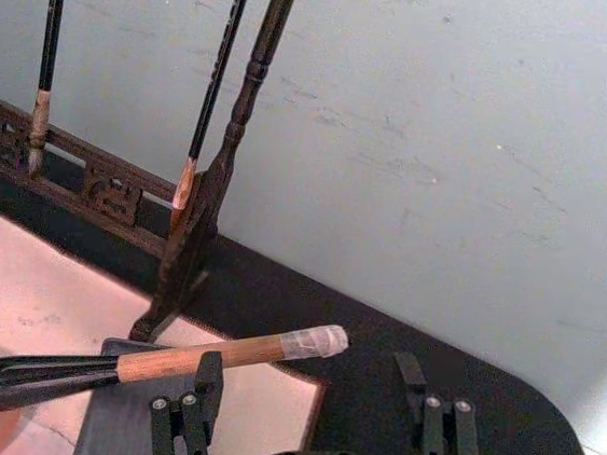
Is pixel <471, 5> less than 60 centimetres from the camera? yes
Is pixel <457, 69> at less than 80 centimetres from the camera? yes
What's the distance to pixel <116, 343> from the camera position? ~23.9 centimetres
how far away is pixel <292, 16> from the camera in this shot ~40.0 centimetres
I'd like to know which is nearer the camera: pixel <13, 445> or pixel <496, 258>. pixel <13, 445>
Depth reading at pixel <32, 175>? ~32.0 centimetres
